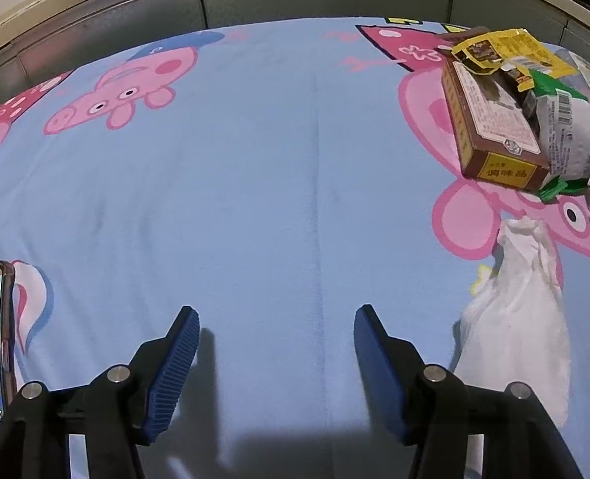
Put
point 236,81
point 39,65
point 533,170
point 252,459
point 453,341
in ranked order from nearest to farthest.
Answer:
point 252,459, point 453,341, point 533,170, point 236,81, point 39,65

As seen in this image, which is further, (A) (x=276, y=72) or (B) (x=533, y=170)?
(A) (x=276, y=72)

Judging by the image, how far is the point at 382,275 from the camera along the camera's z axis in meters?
0.143

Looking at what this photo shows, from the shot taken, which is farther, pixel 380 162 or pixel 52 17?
pixel 52 17

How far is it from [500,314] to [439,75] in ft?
0.748

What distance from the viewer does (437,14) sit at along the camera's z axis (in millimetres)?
700

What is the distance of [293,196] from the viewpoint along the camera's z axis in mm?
168

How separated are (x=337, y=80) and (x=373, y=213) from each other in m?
0.137

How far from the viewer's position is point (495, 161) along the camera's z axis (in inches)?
6.10

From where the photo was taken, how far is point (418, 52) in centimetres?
26.6

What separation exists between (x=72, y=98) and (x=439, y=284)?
39.0 cm

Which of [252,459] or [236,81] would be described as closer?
[252,459]

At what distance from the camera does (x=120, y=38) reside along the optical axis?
17.25 inches

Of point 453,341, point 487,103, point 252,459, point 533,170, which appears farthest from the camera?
point 487,103

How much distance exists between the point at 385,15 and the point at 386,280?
819 mm

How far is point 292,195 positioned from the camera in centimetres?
16.9

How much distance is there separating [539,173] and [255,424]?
208mm

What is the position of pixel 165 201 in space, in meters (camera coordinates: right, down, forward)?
(-0.074, -0.022, 0.170)

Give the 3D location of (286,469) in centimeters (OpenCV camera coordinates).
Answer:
(-0.2, 9.2, 10.1)

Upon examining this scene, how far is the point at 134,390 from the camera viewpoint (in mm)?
69

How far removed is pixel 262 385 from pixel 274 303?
3.7 cm

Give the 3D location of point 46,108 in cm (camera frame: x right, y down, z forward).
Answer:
(-29.2, -15.4, 26.3)

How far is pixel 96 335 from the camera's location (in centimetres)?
12.7
